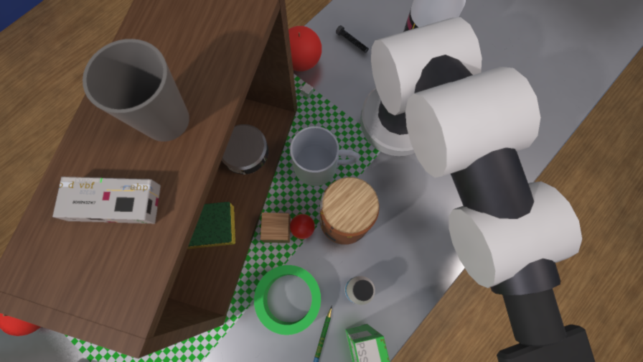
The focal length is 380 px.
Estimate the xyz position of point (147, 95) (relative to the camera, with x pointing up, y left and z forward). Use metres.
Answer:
(0.085, 0.173, 0.377)

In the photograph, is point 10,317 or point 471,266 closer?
point 471,266

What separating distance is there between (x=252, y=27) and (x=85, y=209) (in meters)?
0.251

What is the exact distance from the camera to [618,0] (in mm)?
807

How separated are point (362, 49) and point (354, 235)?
40.1 cm

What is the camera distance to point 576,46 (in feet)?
2.547

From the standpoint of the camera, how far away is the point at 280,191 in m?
0.689

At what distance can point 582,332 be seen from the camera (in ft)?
1.603

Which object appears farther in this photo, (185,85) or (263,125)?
(263,125)

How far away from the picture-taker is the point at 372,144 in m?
0.704

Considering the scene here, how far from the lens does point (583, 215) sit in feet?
4.782

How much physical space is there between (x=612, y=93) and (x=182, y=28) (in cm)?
182.5

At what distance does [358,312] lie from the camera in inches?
24.98

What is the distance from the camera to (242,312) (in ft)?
2.076

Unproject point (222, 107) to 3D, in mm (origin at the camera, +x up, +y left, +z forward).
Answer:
(76, 103, 395)

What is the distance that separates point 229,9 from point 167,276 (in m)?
0.294

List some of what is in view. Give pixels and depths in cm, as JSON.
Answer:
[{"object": "bottle", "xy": [359, 290], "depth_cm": 55.5}, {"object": "bolt", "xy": [351, 39], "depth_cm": 76.1}, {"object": "box", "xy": [107, 200], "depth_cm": 34.4}]

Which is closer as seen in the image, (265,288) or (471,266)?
(471,266)
